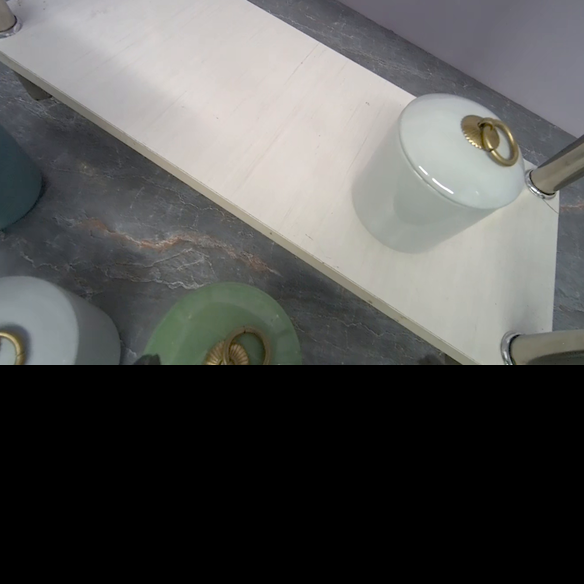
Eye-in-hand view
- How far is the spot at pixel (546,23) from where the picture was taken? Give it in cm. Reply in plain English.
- Looking through the camera, the spot at pixel (546,23) is about 39.2 cm away.
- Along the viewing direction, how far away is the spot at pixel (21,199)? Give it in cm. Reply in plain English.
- Measured from the camera, the spot at pixel (21,199) is 23.1 cm away.
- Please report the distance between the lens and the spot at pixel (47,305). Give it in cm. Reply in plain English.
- From the lens, the spot at pixel (47,305) is about 14.2 cm away.
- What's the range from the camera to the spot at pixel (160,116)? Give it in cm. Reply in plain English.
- By my estimate, the spot at pixel (160,116) is 23.5 cm from the camera.
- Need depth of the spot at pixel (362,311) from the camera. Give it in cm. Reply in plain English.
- The camera's distance to the spot at pixel (362,311) comes out to 25.5 cm.
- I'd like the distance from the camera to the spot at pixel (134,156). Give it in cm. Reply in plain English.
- From where the picture was taken, the spot at pixel (134,156) is about 28.5 cm away.
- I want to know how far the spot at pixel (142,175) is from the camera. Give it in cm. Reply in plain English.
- The spot at pixel (142,175) is at a depth of 27.7 cm.
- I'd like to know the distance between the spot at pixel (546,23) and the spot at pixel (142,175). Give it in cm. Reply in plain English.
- Going straight from the spot at pixel (546,23) to the spot at pixel (142,175) covers 50.3 cm.
